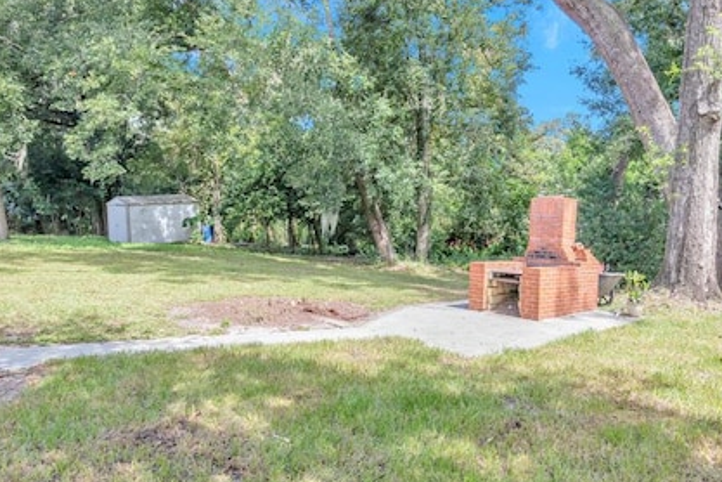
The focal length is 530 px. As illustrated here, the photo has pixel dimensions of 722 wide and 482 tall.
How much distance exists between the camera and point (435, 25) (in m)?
14.2

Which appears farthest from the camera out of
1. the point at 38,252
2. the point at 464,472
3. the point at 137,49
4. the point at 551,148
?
the point at 551,148

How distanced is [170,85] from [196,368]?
11590mm

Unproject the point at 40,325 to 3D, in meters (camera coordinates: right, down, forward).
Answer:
(-3.41, 0.89, 6.06)

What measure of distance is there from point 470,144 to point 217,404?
13.2m

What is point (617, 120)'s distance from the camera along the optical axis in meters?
11.9

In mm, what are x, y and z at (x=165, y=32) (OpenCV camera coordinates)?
(-5329, -5772, 14970)

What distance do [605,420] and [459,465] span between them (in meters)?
1.15

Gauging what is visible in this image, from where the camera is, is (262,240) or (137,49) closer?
(137,49)

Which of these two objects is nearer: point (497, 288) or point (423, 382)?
point (423, 382)

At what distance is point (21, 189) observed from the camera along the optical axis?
2553cm

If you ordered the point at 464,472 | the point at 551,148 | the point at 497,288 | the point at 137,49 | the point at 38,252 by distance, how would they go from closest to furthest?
1. the point at 464,472
2. the point at 497,288
3. the point at 137,49
4. the point at 38,252
5. the point at 551,148

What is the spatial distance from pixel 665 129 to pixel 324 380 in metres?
6.71

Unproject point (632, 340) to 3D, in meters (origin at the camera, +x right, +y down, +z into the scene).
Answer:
(2.74, 1.00, 5.11)

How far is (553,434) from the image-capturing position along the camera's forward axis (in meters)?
2.91

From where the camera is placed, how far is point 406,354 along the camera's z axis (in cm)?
465

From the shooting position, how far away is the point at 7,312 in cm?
663

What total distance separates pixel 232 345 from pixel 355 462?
257cm

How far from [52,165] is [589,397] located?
26.8 meters

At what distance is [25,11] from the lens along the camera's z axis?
657 inches

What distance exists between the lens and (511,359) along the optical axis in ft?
14.6

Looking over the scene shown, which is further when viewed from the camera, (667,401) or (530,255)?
(530,255)

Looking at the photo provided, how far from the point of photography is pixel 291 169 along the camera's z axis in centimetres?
1683
